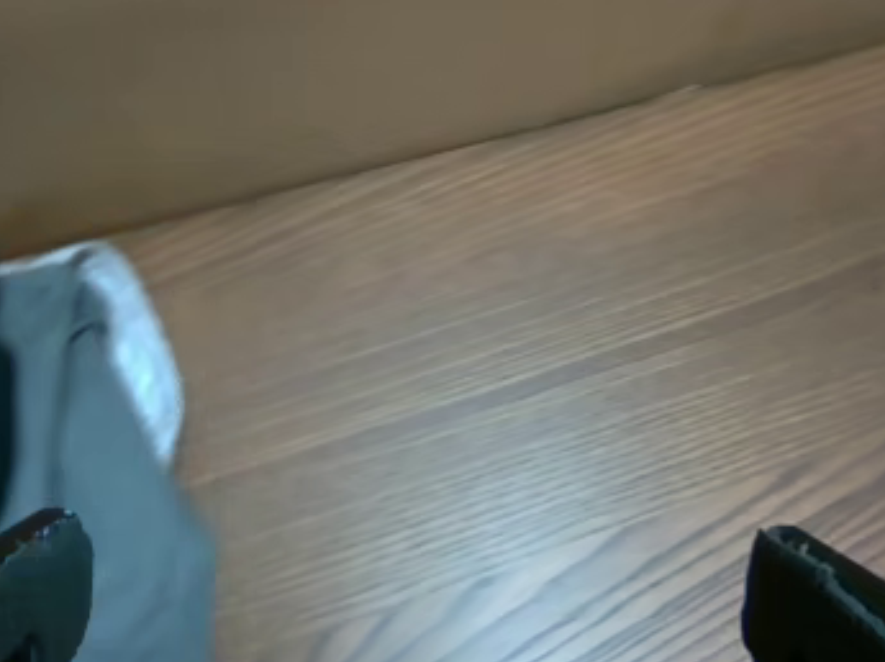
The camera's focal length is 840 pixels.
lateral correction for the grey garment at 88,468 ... Left: 140mm
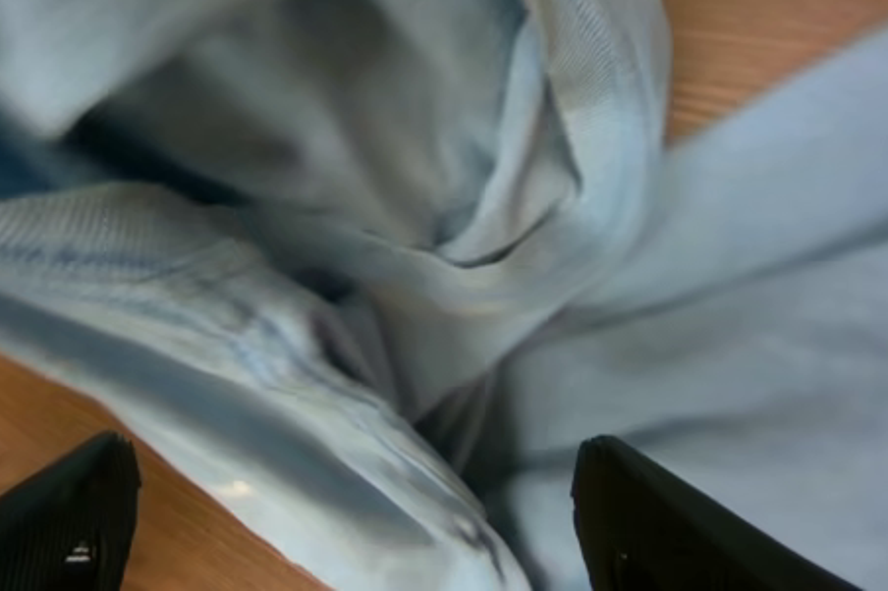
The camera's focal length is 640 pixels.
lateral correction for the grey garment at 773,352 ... Right: 151mm
